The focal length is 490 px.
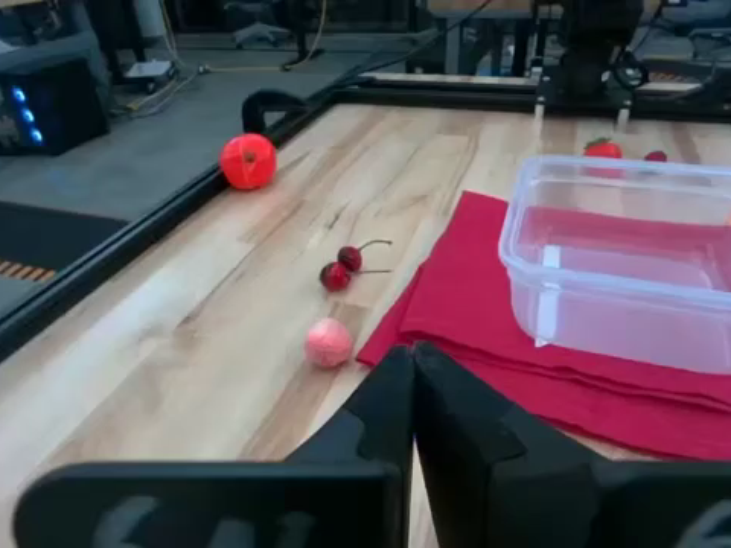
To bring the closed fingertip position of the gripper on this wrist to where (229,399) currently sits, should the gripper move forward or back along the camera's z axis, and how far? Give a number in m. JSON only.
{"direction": "forward", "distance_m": 0.197}

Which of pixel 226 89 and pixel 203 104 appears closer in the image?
pixel 203 104

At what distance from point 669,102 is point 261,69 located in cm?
454.3

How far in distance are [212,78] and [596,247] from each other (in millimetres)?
4825

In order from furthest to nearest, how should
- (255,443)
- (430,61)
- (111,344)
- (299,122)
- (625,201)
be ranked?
(430,61) → (299,122) → (625,201) → (111,344) → (255,443)

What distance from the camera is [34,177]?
2.814 meters

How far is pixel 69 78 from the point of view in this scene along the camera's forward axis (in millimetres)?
3119

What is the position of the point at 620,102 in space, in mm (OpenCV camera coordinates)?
(346, -233, 668)

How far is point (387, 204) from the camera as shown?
0.515m

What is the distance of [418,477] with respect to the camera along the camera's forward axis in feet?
0.846

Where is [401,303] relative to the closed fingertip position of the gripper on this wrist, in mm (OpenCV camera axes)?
(17, 2, 258)

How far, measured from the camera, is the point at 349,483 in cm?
3.5

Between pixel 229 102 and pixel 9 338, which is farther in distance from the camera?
pixel 229 102

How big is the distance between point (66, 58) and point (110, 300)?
3.519 metres

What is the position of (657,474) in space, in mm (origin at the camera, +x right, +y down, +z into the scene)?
(21, 14, 35)

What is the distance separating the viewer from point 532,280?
0.954ft

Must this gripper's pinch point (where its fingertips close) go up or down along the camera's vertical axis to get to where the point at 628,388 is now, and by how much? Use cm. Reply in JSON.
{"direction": "down", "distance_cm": 4.8}

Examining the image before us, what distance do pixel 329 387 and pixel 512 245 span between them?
146mm

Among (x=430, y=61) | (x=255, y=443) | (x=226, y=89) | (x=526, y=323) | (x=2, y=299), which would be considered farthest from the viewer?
(x=226, y=89)

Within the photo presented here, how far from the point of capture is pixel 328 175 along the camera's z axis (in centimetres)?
58.1

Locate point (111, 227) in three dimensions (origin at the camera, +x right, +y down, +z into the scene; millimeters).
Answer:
(-1169, -214, 2258)

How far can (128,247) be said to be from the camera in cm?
44.3

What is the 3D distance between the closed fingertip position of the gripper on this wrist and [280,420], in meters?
0.203

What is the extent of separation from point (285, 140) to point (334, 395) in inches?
18.40

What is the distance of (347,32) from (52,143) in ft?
9.835

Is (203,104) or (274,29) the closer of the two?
(203,104)

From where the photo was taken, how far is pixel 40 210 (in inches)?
96.16
